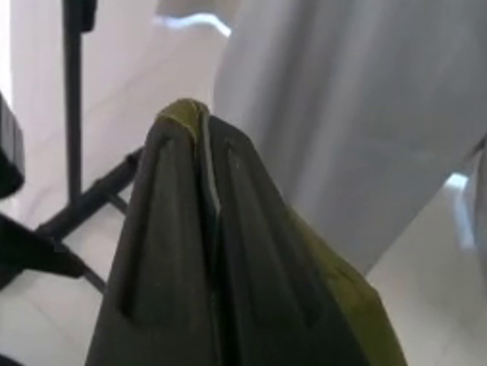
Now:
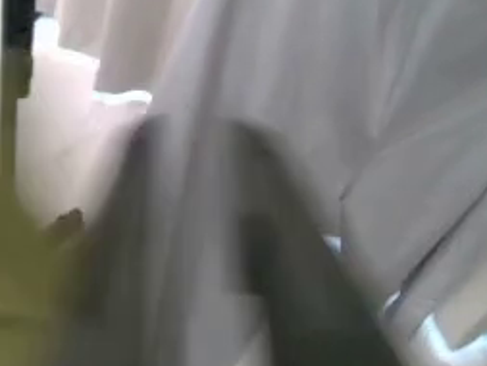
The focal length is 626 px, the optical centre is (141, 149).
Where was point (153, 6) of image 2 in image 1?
out of view
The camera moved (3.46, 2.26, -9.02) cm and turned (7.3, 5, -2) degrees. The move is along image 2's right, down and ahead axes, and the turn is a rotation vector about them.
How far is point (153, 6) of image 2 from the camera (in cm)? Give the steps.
In image 1: out of view, so can't triangulate
Estimated depth ≈ 145.4 cm
